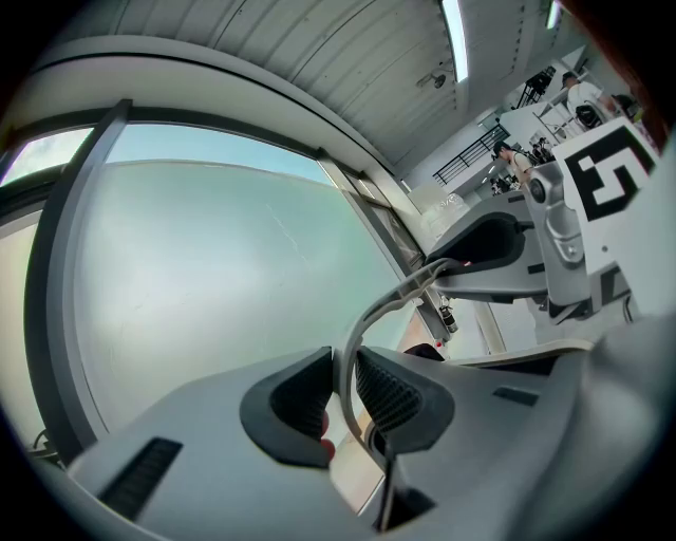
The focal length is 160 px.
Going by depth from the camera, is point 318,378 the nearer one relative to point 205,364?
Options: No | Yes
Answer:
Yes
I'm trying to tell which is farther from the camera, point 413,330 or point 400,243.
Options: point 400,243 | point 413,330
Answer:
point 400,243
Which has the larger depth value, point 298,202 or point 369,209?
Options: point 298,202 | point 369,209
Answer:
point 369,209
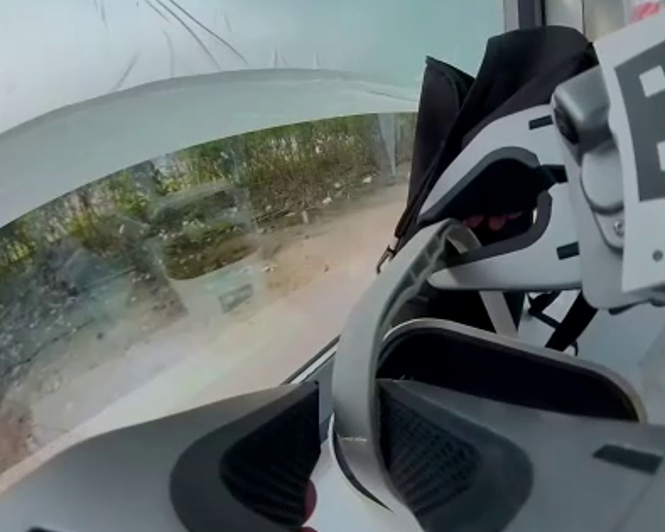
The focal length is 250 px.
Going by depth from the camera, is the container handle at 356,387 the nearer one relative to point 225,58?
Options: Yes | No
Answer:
Yes
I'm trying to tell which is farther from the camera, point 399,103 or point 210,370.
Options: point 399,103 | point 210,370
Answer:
point 210,370
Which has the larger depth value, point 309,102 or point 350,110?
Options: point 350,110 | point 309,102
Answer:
point 350,110
